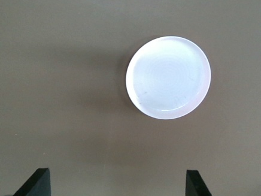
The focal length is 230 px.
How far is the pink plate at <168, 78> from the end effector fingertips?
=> The pink plate at <168, 78> is 367 mm away.
